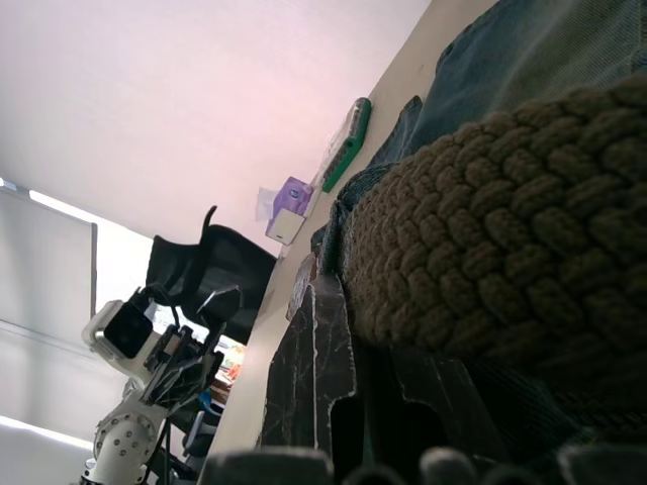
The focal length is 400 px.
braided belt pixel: (505, 232)
